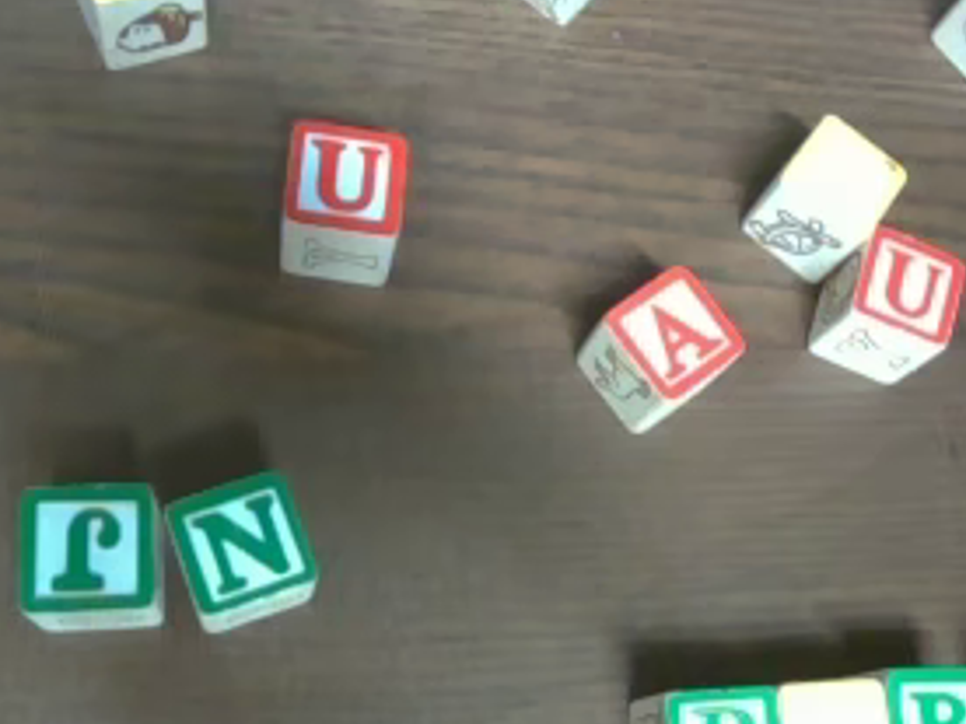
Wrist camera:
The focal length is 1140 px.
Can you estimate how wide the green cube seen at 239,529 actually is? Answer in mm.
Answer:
29 millimetres.
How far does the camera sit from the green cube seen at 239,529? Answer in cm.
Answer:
26.9 centimetres.
